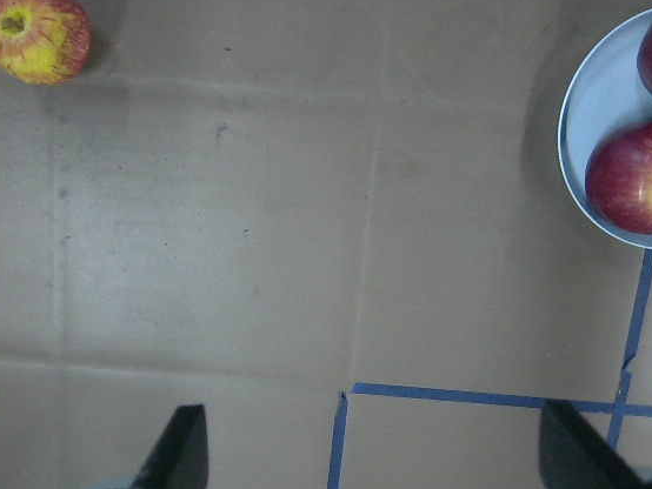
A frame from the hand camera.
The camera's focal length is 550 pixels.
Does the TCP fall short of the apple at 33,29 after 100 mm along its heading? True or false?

True

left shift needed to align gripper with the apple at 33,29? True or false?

True

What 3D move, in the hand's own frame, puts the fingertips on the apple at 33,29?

Left 207 mm, then up 161 mm, then forward 211 mm

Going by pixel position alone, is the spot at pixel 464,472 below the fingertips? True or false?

True

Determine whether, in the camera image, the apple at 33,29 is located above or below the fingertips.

Above

